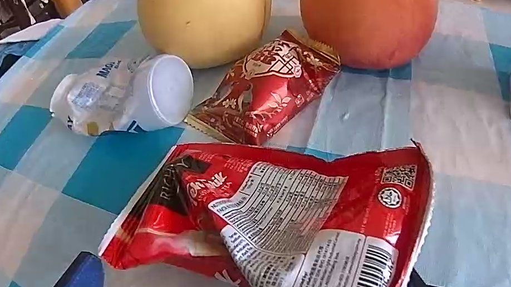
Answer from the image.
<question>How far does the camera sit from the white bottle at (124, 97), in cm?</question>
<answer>That's 16.9 cm.</answer>
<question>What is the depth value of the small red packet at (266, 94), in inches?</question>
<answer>The small red packet at (266, 94) sits about 6.0 in away.</answer>
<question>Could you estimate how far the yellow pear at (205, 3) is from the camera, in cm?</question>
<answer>Depth: 16.0 cm.</answer>
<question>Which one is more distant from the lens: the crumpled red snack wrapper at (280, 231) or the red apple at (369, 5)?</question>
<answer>The red apple.</answer>
